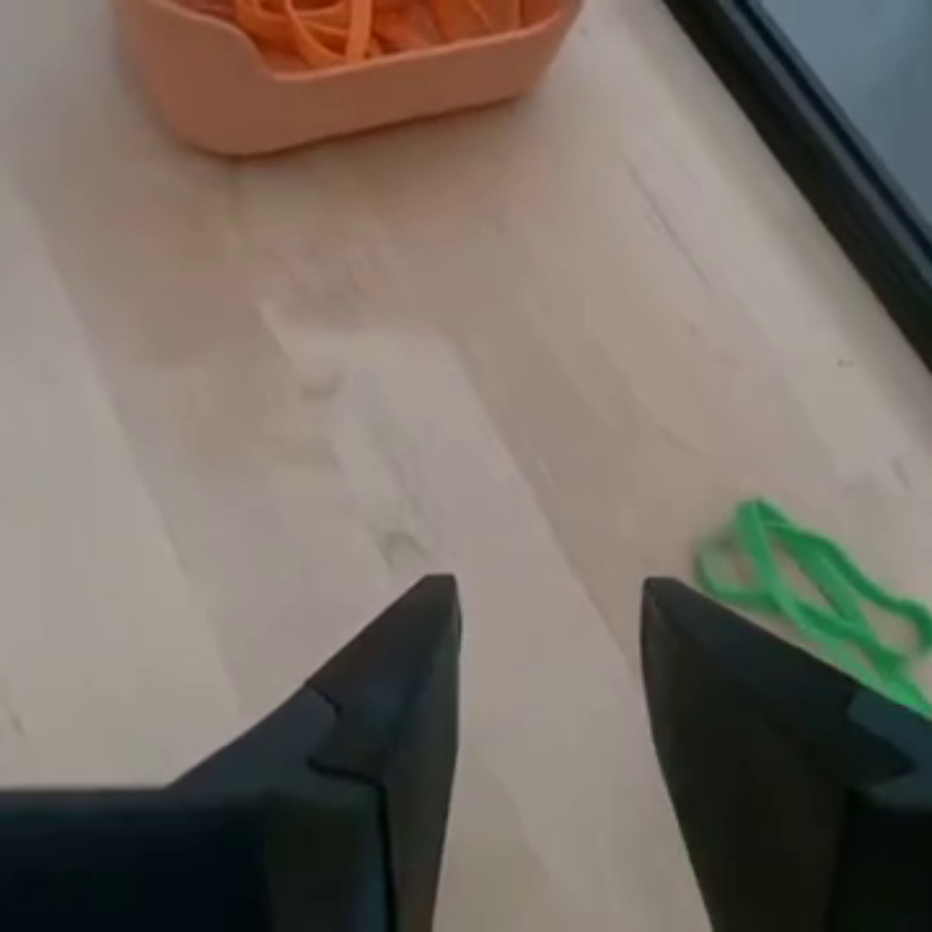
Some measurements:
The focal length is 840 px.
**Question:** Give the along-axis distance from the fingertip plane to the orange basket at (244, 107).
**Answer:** About 15.9 cm.

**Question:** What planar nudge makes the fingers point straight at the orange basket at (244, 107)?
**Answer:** Left by 7.4 cm, up by 6.8 cm.

